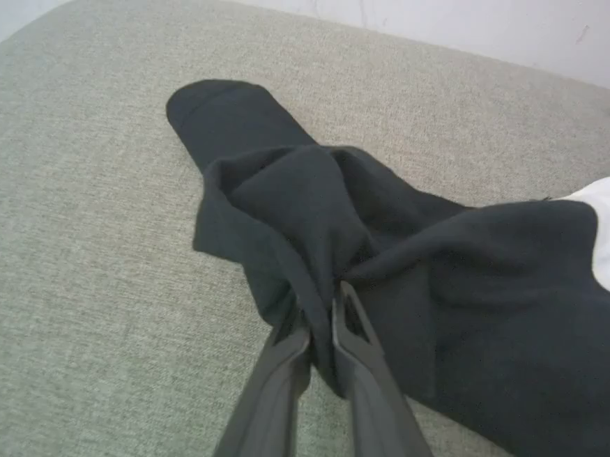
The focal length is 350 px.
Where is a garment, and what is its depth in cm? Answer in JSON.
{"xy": [530, 354], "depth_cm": 12.9}
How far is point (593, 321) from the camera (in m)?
0.136
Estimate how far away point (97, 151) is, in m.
0.188
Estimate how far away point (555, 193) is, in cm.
20.0
